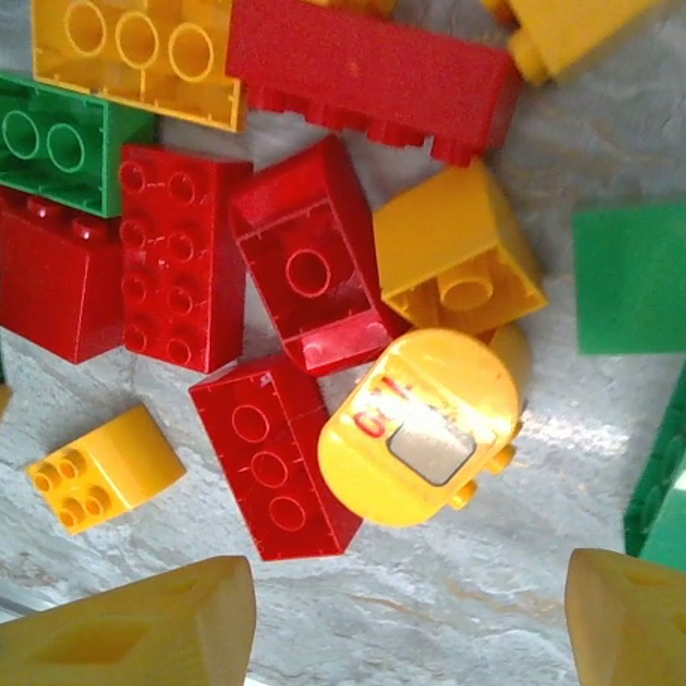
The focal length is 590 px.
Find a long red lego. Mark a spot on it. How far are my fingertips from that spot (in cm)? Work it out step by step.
Where the fingertips would meet: pixel (411, 581), depth ~ 9.3 cm
Long red lego: pixel (184, 277), depth ~ 17.1 cm
Forward = object depth - fingertip depth = 17.1 - 9.3 = 7.8 cm
Right of the fingertips ~ -6.6 cm
Down from the fingertips ~ -6.0 cm
Straight-line distance = sqrt(forward**2 + right**2 + down**2) = sqrt(7.8**2 + (-6.6)**2 + (-6.0)**2) = 11.8 cm
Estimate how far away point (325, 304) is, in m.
0.16
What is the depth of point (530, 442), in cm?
17.7
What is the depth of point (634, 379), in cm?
16.1
